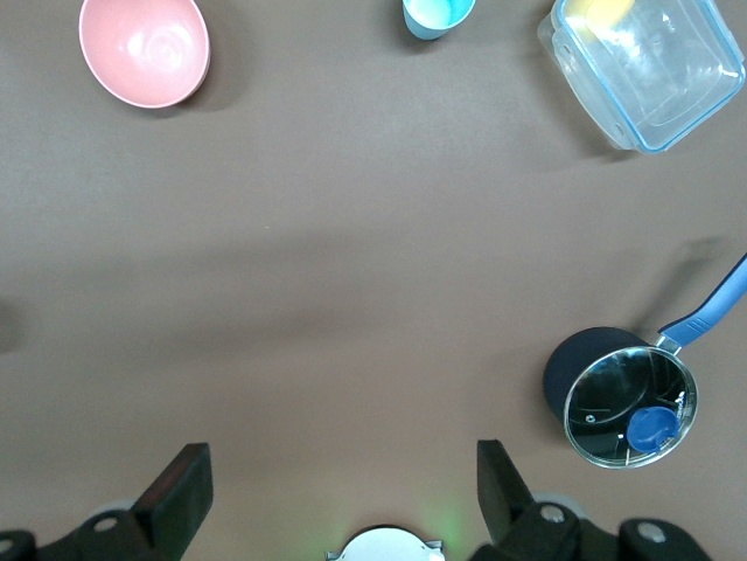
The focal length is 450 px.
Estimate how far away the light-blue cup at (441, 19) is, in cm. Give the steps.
Actual span ≈ 6.4 cm
Endpoints: (405, 19), (463, 19)
Span in the image = 463 - 405 = 58 px
Depth = focal length * actual span / span in the image = 450 * 6.4 / 58 = 49.7 cm
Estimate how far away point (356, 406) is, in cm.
65.5
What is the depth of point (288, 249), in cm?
59.5
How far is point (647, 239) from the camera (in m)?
0.598
